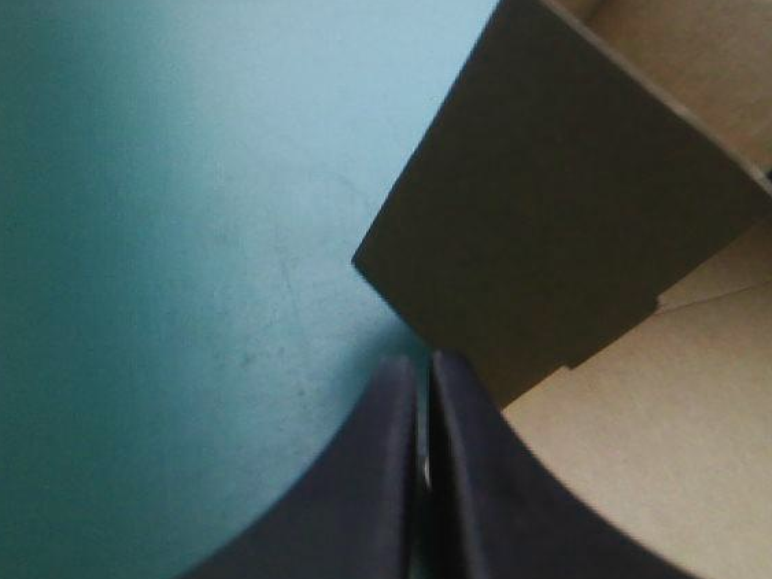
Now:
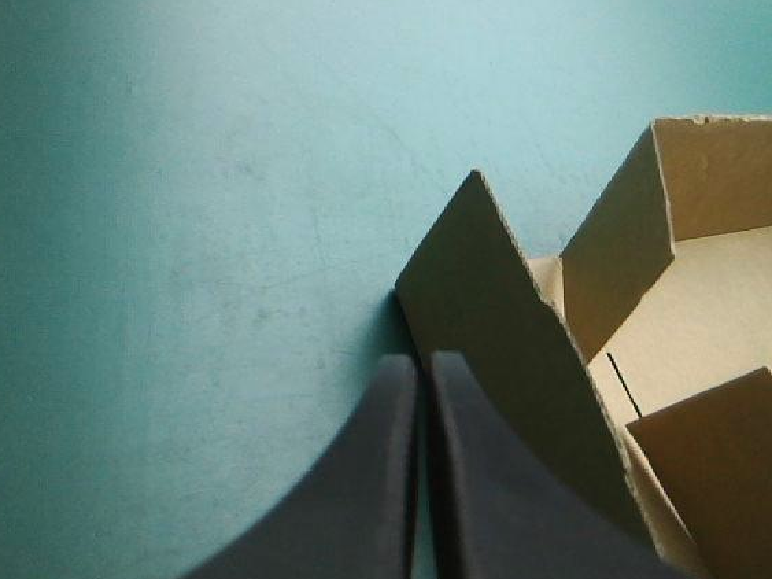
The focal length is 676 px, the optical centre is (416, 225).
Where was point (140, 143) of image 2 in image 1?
[132, 234]
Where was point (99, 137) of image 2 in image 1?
[98, 236]
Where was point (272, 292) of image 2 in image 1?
[253, 338]
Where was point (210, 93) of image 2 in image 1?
[185, 180]
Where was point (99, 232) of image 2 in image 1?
[107, 314]
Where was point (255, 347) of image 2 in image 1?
[244, 386]
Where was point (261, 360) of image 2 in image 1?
[249, 395]
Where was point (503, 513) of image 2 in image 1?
on the gripper
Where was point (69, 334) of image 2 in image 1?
[93, 400]
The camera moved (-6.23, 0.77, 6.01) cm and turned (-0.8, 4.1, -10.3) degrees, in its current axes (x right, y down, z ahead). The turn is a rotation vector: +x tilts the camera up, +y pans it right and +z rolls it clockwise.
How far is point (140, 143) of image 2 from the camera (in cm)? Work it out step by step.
In image 1: (132, 234)
Lens distortion: small
With the camera's turn undone = (132, 234) rotated by (0.8, -4.1, 10.3) degrees = (77, 168)
Disparity in x = 77 − 140 = -63 px
Pixels from centre = 77 − 416 = -339 px
Depth = (focal length × move right − pixels from centre × move ahead) ÷ disparity = (676 × (-6.23) − (-339) × 6.01) ÷ (-63) = (-4211.48 − (-2037.39)) ÷ (-63) = -2174.09 ÷ (-63) = 34.5 cm
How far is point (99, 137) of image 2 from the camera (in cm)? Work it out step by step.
In image 1: (98, 236)
Lens distortion: small
With the camera's turn undone = (98, 236) rotated by (0.8, -4.1, 10.3) degrees = (41, 163)
Disparity in x = 41 − 99 = -58 px
Pixels from centre = 41 − 416 = -375 px
Depth = (focal length × move right − pixels from centre × move ahead) ÷ disparity = (676 × (-6.23) − (-375) × 6.01) ÷ (-58) = (-4211.48 − (-2253.75)) ÷ (-58) = -1957.73 ÷ (-58) = 33.8 cm
